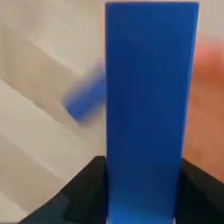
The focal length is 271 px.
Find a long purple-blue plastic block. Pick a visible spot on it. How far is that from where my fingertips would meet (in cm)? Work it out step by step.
Where the fingertips would meet: pixel (138, 171), depth ≈ 10.9 cm
Long purple-blue plastic block: pixel (150, 111), depth ≈ 8.1 cm
Forward = object depth - fingertip depth = 8.1 - 10.9 = -2.8 cm
Right of the fingertips ≈ 0.1 cm
Down from the fingertips ≈ -2.3 cm
Distance = √(forward² + right² + down²) = √((-2.8)² + 0.1² + (-2.3)²) = 3.6 cm
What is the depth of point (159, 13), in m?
0.071
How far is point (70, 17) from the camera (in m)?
0.260
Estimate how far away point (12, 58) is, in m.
0.266
